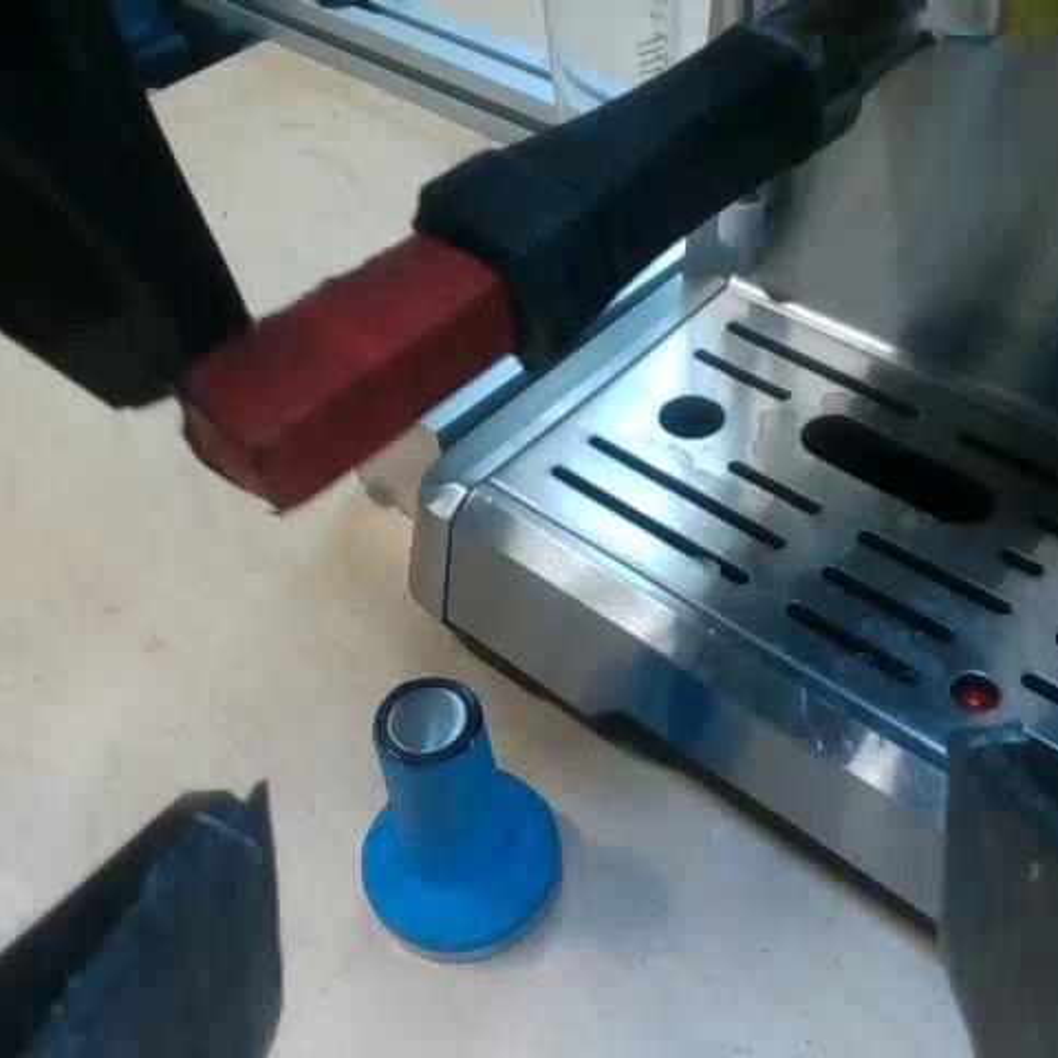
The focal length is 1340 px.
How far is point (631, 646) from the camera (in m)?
0.339
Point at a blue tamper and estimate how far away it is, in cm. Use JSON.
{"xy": [452, 838], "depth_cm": 31.6}
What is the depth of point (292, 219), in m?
0.570
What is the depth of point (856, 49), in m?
0.261
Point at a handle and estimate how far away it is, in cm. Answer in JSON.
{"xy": [629, 155], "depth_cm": 21.6}
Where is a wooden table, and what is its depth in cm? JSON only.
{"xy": [34, 640], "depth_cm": 41.8}
